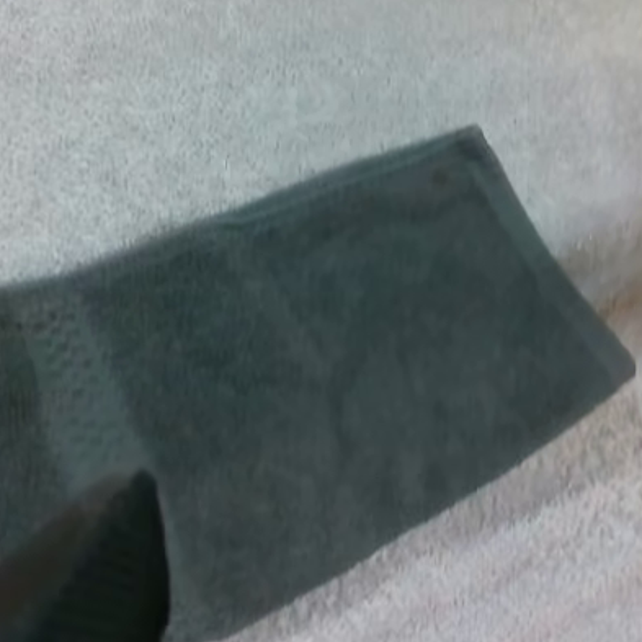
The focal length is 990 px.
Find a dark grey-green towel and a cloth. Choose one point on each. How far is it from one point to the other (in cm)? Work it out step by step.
Dark grey-green towel: at (321, 361), depth ≈ 39.7 cm
Cloth: at (107, 59), depth ≈ 38.9 cm
Offset in the image plane ≈ 14.4 cm
Depth offset = 39.7 − 38.9 = 0.8 cm
Distance = √(offset in the image plane² + depth offset²) = √(14.4² + 0.8²) = 14.4 cm
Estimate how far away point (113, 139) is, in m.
0.381
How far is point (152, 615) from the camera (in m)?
0.094
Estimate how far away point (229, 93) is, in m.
0.414
